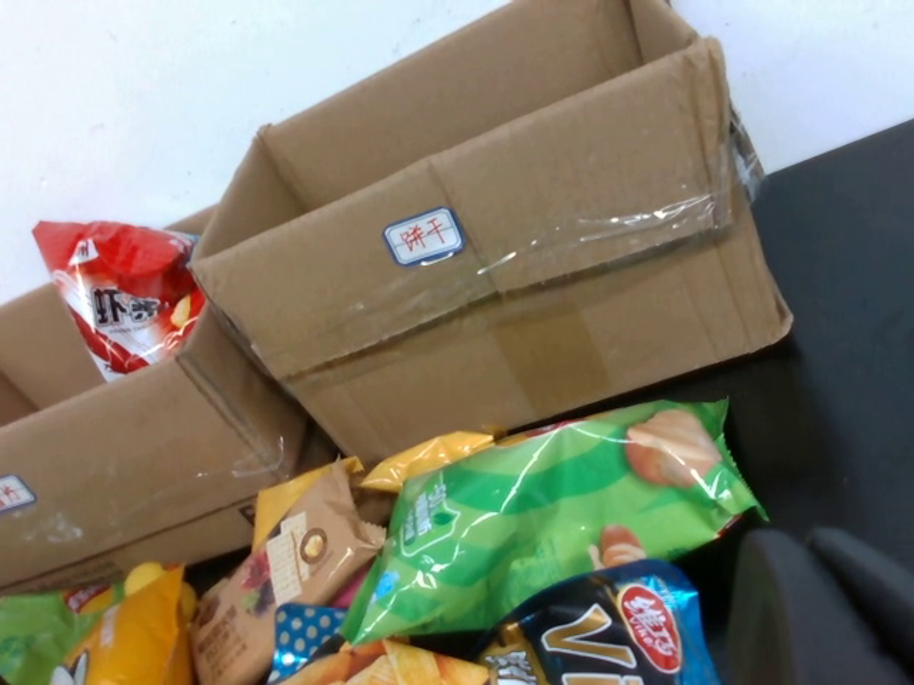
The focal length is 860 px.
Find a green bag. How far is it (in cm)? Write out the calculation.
Location: (557, 515)
Edges: (365, 585), (726, 446)
Span in pixels = sqrt((726 - 365)^2 + (585 - 446)^2) = 387 px
Physical span ≈ 17.2 cm
Distance from the camera = focal length * physical span / span in pixels = 860 * 17.2 / 387 = 38.2 cm
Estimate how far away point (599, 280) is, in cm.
45.1
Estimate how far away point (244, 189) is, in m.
0.553
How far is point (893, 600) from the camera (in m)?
0.094
